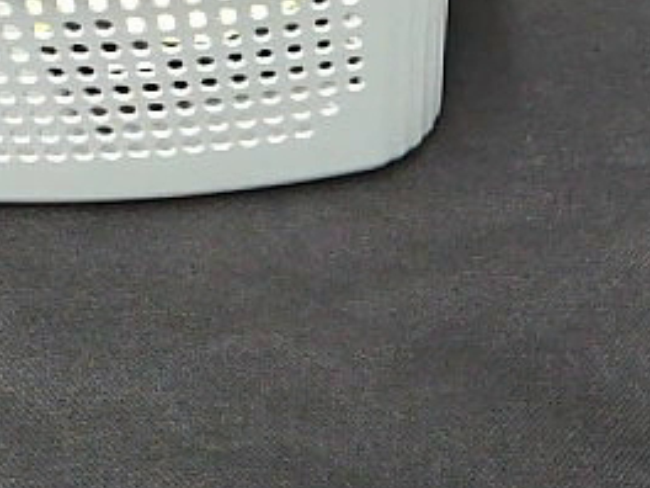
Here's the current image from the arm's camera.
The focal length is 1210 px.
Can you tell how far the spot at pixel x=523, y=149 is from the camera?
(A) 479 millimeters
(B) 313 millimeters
(A)

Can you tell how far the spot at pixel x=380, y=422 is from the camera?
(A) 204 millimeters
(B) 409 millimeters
(B)

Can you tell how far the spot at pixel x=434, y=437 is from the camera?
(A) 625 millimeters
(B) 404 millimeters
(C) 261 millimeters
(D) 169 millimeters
(B)

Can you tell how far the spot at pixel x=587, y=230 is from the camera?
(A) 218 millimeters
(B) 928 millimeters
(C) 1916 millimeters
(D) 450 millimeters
(D)

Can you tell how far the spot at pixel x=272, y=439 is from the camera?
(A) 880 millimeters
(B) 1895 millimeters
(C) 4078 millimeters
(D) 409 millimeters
(D)

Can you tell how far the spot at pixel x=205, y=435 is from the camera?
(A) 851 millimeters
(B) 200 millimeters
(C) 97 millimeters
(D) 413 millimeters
(D)

